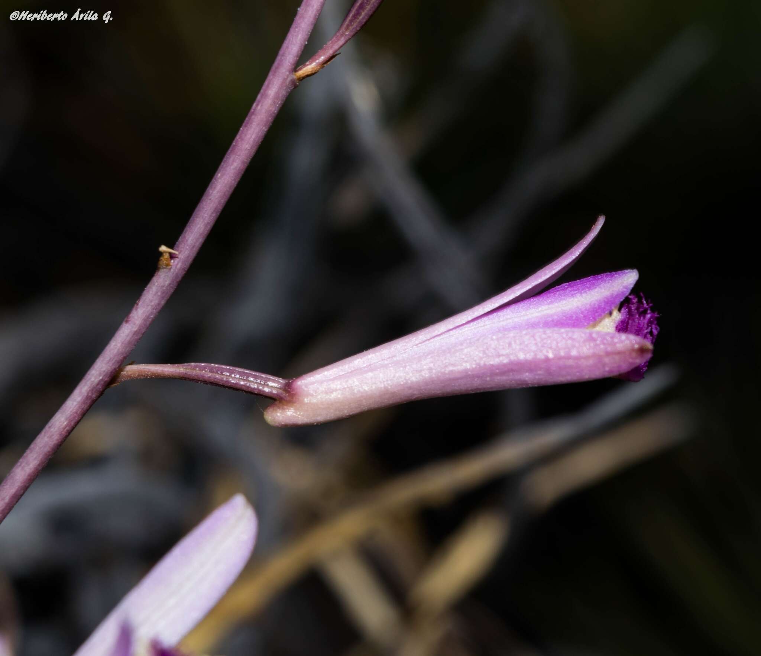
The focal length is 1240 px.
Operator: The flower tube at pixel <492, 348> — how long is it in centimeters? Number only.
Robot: 2.2
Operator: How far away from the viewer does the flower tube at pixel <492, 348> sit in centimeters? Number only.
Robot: 6.8
